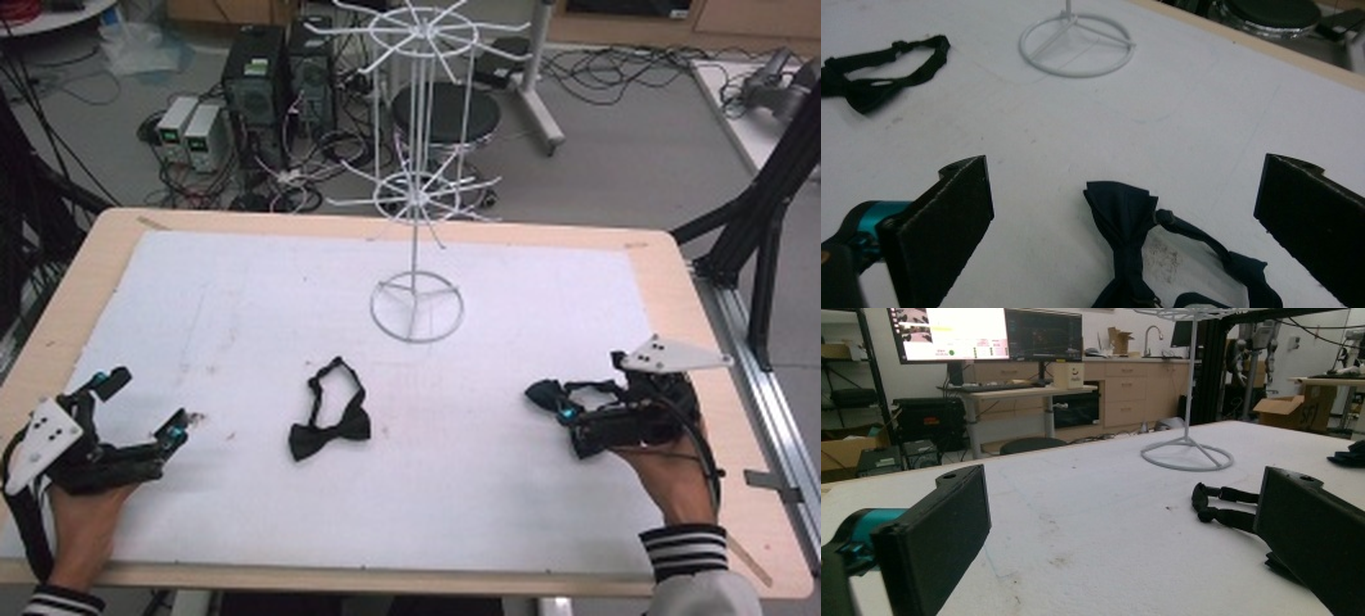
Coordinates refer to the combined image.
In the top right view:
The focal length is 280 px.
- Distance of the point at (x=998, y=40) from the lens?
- 338 millimeters.
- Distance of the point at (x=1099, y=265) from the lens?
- 180 millimeters.
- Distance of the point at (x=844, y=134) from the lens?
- 239 millimeters.
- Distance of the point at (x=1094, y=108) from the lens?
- 271 millimeters.
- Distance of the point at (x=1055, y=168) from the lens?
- 226 millimeters.
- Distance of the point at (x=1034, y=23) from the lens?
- 357 millimeters.
